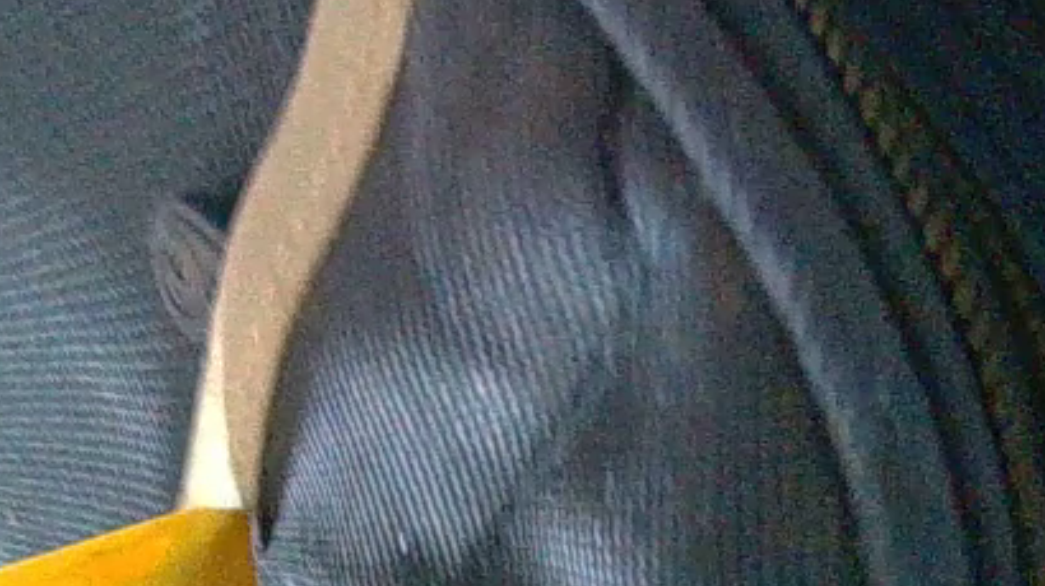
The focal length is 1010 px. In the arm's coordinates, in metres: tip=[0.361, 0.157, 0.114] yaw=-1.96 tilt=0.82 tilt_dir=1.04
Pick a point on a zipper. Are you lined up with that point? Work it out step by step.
Zipper: pixel (1028, 327)
Spot straight below the gripper: (501, 556)
Gap right in the picture ≈ 0.036 m
Gap up in the picture ≈ 0.034 m
Picture right, in the arm's axes = (cos(yaw), sin(yaw)) = (cos(-1.96), sin(-1.96)) = (-0.379, -0.925)
Picture up, in the arm's axes = (-sin(yaw), cos(yaw)) = (0.925, -0.379)
Move = gap right · picture right + gap up · picture up = 0.036 · (-0.379, -0.925) + 0.034 · (0.925, -0.379) = (0.018, -0.046) m
Target = tip + move = (0.361, 0.157) + (0.018, -0.046) = (0.379, 0.111) m
Length of the move = √(0.018² + (-0.046)²) = 0.049 m
Lined up (within 0.02 m)? 0.049 ≥ 0.02, so no
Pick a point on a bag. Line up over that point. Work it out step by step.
Bag: pixel (755, 6)
Spot straight below the gripper: (501, 556)
Gap right in the picture ≈ 0.020 m
Gap up in the picture ≈ 0.054 m
Picture right, in the arm's axes = (cos(yaw), sin(yaw)) = (cos(-1.96), sin(-1.96)) = (-0.379, -0.925)
Picture up, in the arm's axes = (-sin(yaw), cos(yaw)) = (0.925, -0.379)
Move = gap right · picture right + gap up · picture up = 0.020 · (-0.379, -0.925) + 0.054 · (0.925, -0.379) = (0.042, -0.039) m
Target = tip + move = (0.361, 0.157) + (0.042, -0.039) = (0.403, 0.118) m
Length of the move = √(0.042² + (-0.039)²) = 0.057 m
Lined up before the move (within 0.02 m)? 0.057 ≥ 0.02, so no
